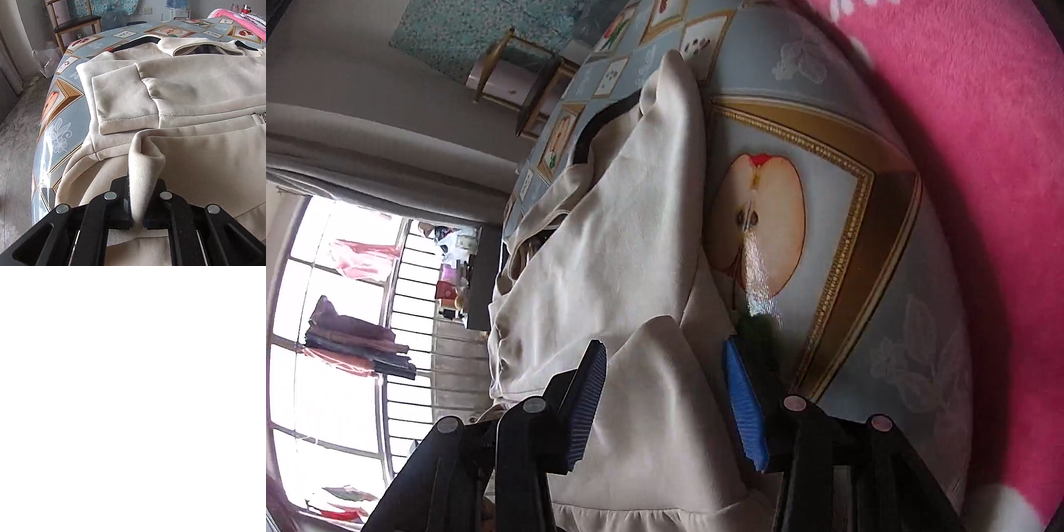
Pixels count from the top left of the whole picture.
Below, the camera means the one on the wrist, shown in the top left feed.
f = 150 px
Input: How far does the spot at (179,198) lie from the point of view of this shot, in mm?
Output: 77 millimetres
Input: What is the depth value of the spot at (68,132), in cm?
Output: 18.7 centimetres
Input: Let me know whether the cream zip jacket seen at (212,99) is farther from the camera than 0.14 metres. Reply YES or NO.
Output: YES
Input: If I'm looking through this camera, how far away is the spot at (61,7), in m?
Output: 1.112 metres
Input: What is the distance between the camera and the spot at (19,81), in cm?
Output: 114.7 centimetres
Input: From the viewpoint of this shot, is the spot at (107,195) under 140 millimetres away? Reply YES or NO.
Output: YES
